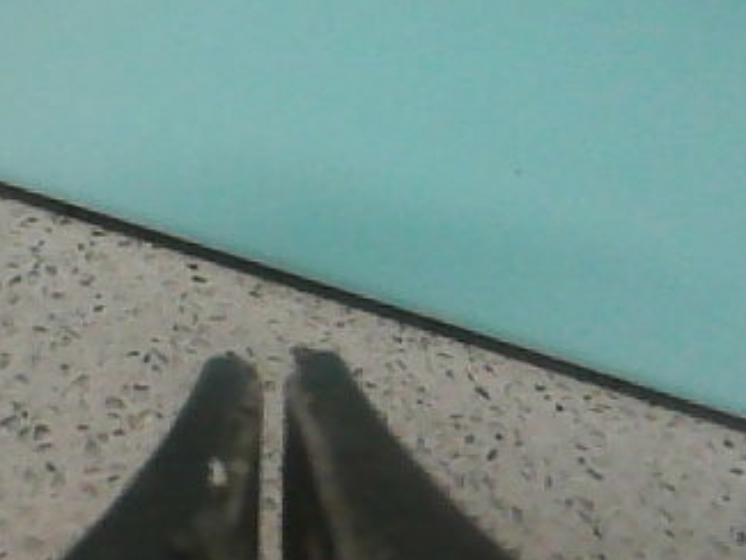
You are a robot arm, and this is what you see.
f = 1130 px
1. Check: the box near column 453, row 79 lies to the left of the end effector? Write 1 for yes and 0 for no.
0
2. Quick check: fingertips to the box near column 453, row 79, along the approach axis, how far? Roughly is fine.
6 centimeters.
